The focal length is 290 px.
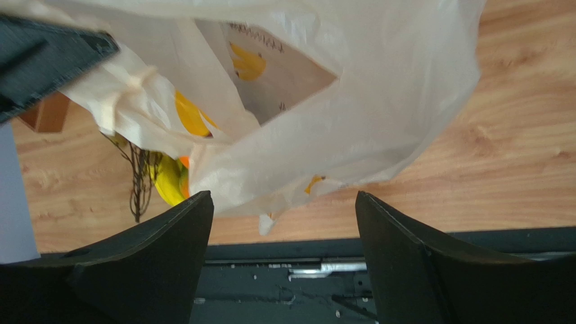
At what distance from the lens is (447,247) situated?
0.07 metres

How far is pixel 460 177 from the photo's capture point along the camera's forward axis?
372mm

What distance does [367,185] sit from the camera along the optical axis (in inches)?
16.28

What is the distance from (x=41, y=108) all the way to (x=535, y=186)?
0.83 meters

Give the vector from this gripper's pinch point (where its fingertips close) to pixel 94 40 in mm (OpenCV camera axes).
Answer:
(-117, -92, 29)

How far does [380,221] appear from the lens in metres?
0.11

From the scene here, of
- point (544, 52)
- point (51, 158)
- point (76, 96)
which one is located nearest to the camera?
point (76, 96)

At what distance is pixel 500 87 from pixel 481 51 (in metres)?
0.05

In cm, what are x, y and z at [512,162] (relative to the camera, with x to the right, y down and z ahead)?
(27.9, 0.2, 35.0)

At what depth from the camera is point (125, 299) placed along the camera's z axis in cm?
6.9

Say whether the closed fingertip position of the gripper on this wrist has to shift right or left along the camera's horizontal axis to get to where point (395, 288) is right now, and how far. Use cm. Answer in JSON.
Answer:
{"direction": "right", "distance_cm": 3.7}

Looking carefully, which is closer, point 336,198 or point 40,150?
point 336,198

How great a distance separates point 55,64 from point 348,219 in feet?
1.23

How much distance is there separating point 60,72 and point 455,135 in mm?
407

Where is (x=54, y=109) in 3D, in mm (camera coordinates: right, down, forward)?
(-474, -107, 592)

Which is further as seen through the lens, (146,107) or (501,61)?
(501,61)

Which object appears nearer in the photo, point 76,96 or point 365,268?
point 76,96

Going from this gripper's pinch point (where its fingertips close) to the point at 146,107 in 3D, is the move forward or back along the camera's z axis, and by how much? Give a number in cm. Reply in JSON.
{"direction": "forward", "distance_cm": 4.4}

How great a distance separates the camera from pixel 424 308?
7.5cm

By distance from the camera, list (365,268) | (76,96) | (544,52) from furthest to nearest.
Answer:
(365,268) → (544,52) → (76,96)

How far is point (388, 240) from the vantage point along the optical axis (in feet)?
0.33

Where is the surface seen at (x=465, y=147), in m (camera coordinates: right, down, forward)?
(0.231, -0.017, 0.367)

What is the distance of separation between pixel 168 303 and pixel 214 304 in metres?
0.49

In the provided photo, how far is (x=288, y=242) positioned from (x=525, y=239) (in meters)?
0.32

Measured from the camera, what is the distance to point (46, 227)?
2.238 feet

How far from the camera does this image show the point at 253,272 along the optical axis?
0.49 m

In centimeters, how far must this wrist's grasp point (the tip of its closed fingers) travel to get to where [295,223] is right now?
32.1
